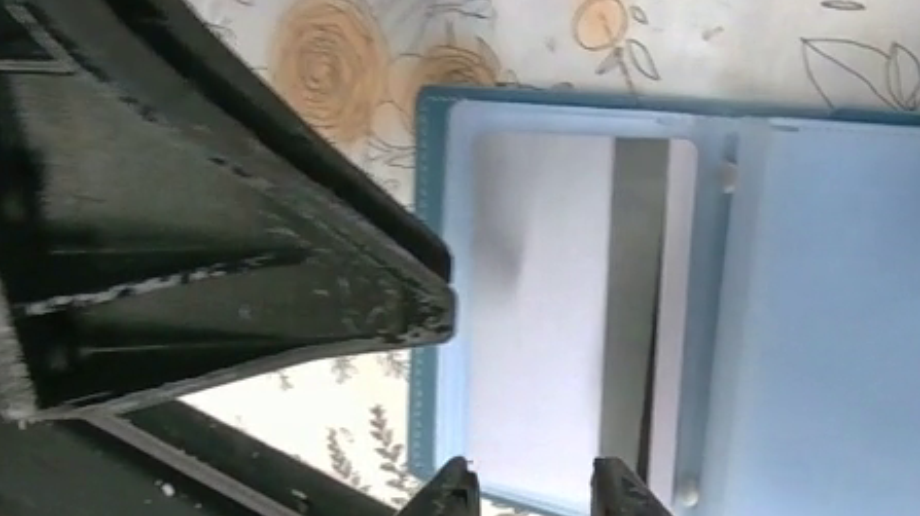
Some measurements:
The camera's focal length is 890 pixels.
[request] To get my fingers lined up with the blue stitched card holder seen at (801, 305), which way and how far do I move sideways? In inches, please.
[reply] 2 inches to the right
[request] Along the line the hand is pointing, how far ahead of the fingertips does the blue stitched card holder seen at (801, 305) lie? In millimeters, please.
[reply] about 41 millimeters
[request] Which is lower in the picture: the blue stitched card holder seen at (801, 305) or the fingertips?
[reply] the fingertips
